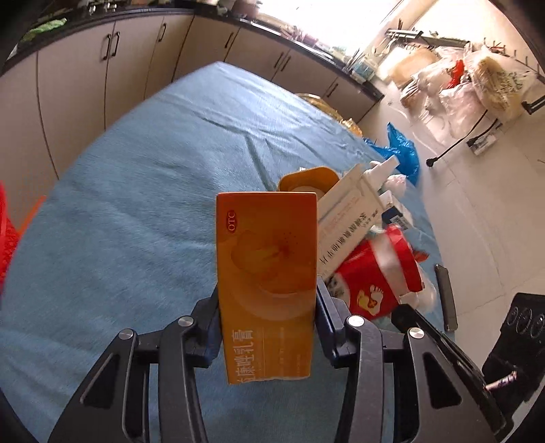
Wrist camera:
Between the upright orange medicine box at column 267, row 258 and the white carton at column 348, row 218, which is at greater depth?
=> The white carton.
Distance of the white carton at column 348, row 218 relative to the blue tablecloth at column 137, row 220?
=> ~0.164 m.
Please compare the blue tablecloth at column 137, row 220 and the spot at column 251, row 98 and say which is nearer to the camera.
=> The blue tablecloth at column 137, row 220.
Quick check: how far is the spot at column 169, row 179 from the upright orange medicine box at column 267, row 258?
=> ~0.130 m.
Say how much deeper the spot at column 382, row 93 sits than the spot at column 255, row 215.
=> ~1.053 m.
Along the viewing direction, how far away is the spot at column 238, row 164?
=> ~0.219 m.
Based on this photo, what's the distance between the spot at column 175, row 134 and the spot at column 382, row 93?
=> ~1.579 m.
